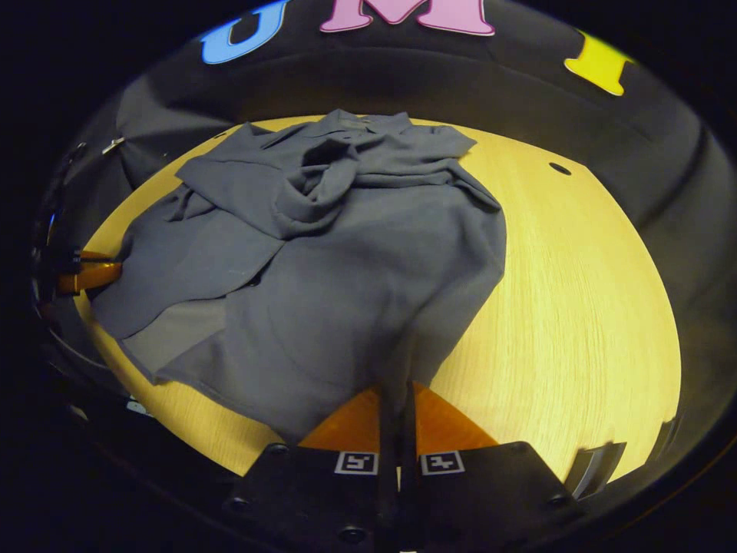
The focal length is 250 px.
In this image, which is closer: the spot at (x=199, y=378) or the garment near (x=333, y=262)?
spot at (x=199, y=378)
Could you estimate how far the spot at (x=451, y=268) is from the camera? Answer in centimeters. Just the number.
20.6
the depth at the spot at (x=367, y=442)? Answer in centimeters. Just the number.
7.8
Can you tell me whether the spot at (x=434, y=428) or the spot at (x=259, y=431) is closer to the camera?
spot at (x=434, y=428)
Along the viewing direction, how far away is the spot at (x=507, y=313)? Answer in centimeters. Just the number.
18.3
How far into the scene is the spot at (x=414, y=147), counting from the camera? Answer in centimeters. Just the number.
34.0
